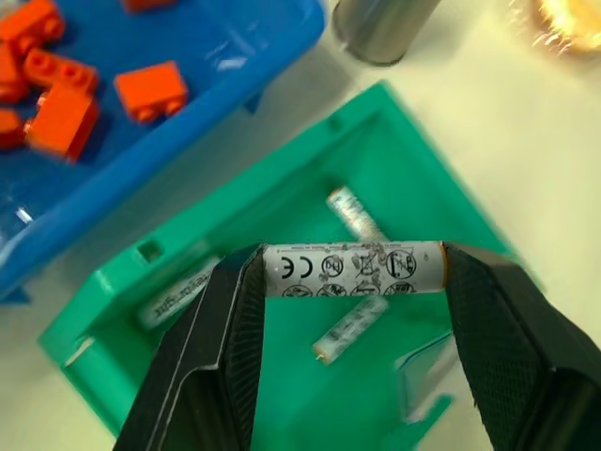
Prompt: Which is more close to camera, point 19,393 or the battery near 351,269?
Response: The battery near 351,269 is closer to the camera.

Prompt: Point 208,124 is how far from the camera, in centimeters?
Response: Maybe 16.1 centimeters.

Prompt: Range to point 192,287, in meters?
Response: Somewhere near 0.187 meters.

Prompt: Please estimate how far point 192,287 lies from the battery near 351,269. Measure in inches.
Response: It's about 4.5 inches.

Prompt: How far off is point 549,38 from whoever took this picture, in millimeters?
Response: The camera is 314 millimeters from point 549,38.

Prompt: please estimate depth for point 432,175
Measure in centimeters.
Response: It's 17.6 centimeters away.

